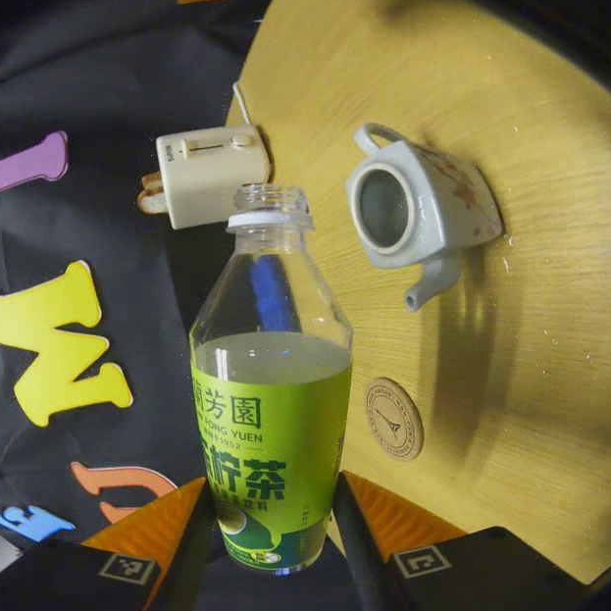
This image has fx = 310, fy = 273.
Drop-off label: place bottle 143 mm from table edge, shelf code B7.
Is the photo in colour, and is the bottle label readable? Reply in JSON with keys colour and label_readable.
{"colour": true, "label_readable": true}
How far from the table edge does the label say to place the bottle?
143 mm
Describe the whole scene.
A gripper with orange pads holds an open plastic bottle with a green label over a wooden table. A pale teapot, a small cream toaster and a round wooden disc are on the table. Colourful letters lie on a black surface to the left.
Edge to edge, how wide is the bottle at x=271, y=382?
roughly 2.1 inches
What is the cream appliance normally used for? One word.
Toasting
